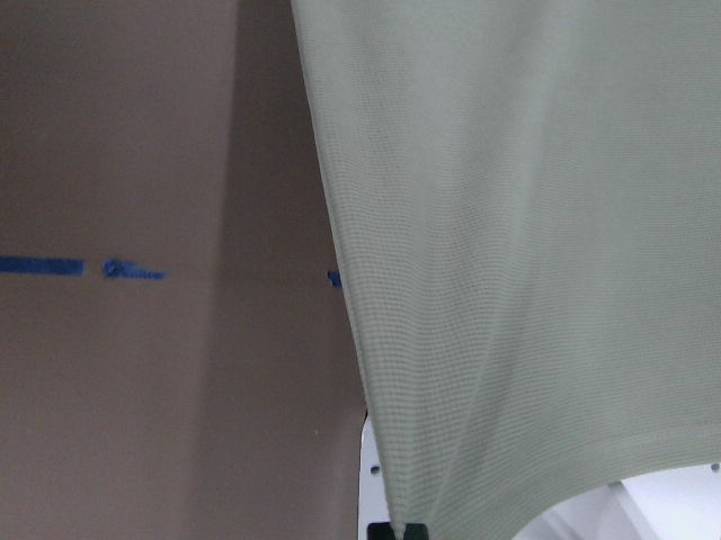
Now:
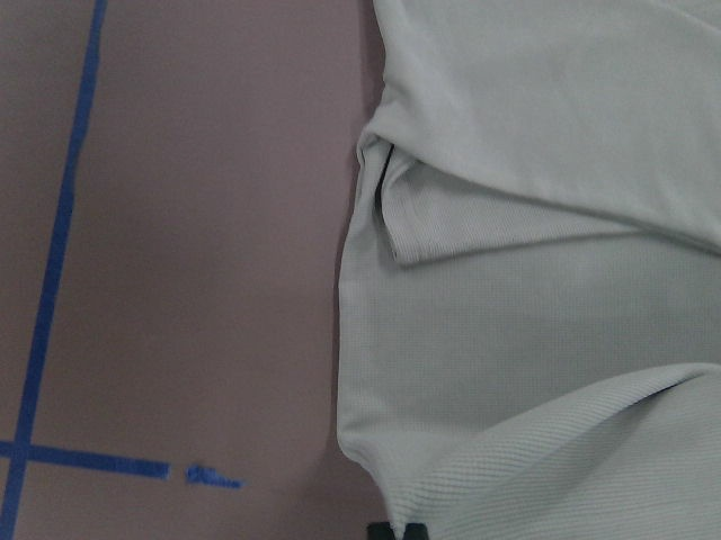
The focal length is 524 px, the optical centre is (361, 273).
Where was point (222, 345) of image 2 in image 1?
[123, 132]
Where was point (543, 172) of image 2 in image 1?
out of view
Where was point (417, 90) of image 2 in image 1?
out of view
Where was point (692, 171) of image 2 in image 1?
out of view
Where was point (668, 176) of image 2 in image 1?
out of view
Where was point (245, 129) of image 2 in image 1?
out of view
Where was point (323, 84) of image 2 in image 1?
out of view
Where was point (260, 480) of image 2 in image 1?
[183, 270]
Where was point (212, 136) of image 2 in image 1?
out of view
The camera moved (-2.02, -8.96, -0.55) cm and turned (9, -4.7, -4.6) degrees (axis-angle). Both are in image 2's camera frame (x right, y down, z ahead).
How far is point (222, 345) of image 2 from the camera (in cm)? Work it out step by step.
In image 1: (123, 132)
Lens distortion: small
Without the rotation = (123, 132) rotated by (-9, 4.7, 4.6) degrees = (187, 205)
Shift in y = 205 − 345 = -140 px
Pixels from centre = 205 − 273 = -68 px
Depth = (focal length × move down − pixels from centre × move ahead) / shift = (524 × (-8.96) − (-68) × (-0.55)) / (-140) = (-4695.04 − 37.4) / (-140) = -4732.44 / (-140) = 33.8 cm
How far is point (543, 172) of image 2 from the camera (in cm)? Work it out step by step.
In image 1: out of view, so can't triangulate
Estimated depth ≈ 35.3 cm
